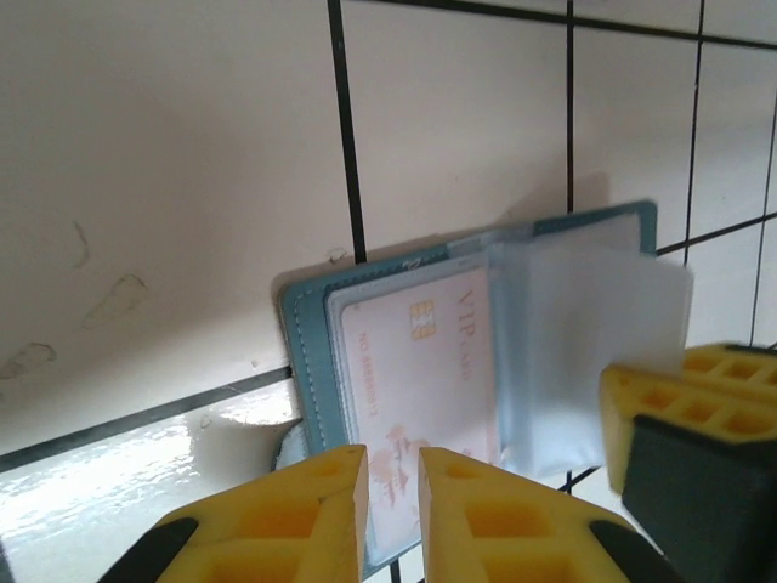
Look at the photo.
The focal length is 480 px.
**how far forward along the approach axis is the teal card holder near (310, 352) relative to the finger tips
A rough figure will do. Don't use digits.**
forty-four millimetres

**how far ahead along the gripper direction is the whitish credit card near (419, 366)
A rough figure will do. Don't use digits.**
sixty millimetres

**Does the teal card holder near (310, 352) lie on the left-hand or right-hand side of the gripper?**
left

**Is the gripper's aim off the whitish credit card near (419, 366) by no more than 9 millimetres?**
no

